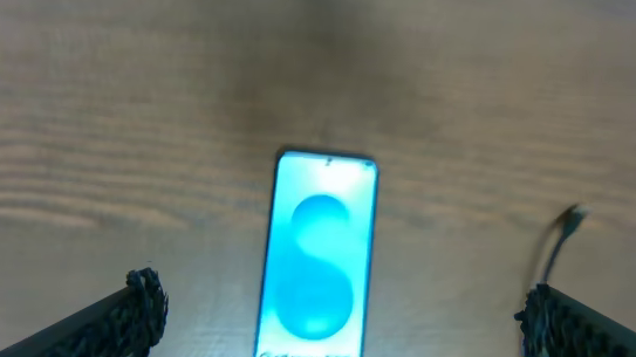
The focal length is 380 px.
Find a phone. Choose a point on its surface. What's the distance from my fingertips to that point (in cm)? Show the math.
Where the fingertips would meet: at (340, 308), depth ≈ 9.5 cm
Phone: at (321, 226), depth ≈ 27.1 cm
Ahead = object depth - fingertip depth = 27.1 - 9.5 = 17.6 cm
Right of the fingertips ≈ -1.5 cm
Down from the fingertips ≈ 0.4 cm
Total distance = √(ahead² + right² + down²) = √(17.6² + (-1.5)² + 0.4²) = 17.7 cm
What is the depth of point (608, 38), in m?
0.337
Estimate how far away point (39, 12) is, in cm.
26.8
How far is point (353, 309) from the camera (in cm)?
27.0
